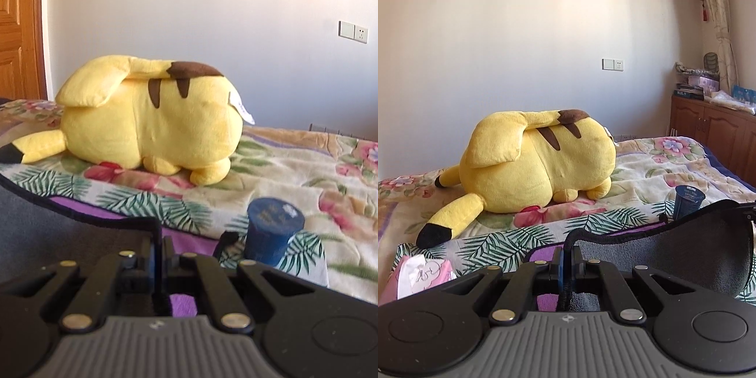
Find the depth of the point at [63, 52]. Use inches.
About 60.1 inches.
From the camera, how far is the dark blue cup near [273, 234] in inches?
About 10.8 inches.
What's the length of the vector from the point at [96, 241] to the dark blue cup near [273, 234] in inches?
About 7.4 inches.
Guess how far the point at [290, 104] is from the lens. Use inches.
About 53.2 inches.
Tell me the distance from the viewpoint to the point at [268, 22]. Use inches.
About 45.6 inches.
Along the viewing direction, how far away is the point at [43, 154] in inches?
About 19.5 inches.
